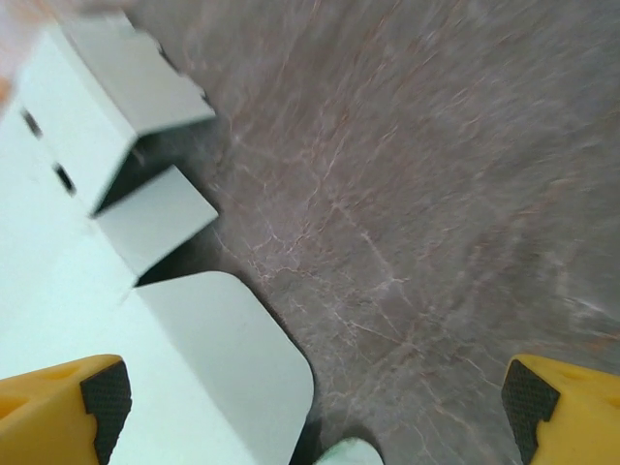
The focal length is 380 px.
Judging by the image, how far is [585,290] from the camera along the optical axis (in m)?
0.116

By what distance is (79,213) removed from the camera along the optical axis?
0.579 ft

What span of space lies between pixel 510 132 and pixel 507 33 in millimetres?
35

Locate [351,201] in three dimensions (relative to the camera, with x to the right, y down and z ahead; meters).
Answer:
(0.015, -0.011, 0.152)

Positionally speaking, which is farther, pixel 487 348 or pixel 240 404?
pixel 240 404

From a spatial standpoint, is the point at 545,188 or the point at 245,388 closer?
the point at 545,188

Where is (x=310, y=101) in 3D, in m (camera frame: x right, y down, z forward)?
(-0.001, -0.055, 0.163)

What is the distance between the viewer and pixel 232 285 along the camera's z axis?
166 millimetres

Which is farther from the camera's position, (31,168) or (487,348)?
(31,168)

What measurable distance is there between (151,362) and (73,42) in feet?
0.519

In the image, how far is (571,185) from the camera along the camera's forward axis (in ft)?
0.393

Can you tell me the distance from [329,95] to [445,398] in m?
0.125

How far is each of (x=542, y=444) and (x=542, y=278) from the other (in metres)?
0.058

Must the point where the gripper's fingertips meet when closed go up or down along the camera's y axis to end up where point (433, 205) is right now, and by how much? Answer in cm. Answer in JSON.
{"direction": "up", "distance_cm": 4.4}

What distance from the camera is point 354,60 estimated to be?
156 millimetres

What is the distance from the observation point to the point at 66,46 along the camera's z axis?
18.3cm

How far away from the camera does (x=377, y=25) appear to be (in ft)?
0.499

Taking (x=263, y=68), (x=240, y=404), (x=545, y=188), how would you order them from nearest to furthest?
(x=545, y=188)
(x=240, y=404)
(x=263, y=68)

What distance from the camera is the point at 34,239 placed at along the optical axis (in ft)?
0.631

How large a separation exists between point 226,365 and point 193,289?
0.036 meters

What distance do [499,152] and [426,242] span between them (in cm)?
4.0

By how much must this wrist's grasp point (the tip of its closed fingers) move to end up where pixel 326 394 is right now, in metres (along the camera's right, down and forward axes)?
(0.005, 0.031, 0.058)

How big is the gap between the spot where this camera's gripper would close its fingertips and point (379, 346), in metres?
0.056

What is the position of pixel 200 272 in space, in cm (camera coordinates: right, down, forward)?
(-5.5, 2.1, 18.3)

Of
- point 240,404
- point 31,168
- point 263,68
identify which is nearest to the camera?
point 240,404

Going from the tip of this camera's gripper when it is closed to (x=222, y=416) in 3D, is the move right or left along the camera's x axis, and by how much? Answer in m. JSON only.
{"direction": "left", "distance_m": 0.036}

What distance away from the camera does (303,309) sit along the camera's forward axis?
0.518 ft
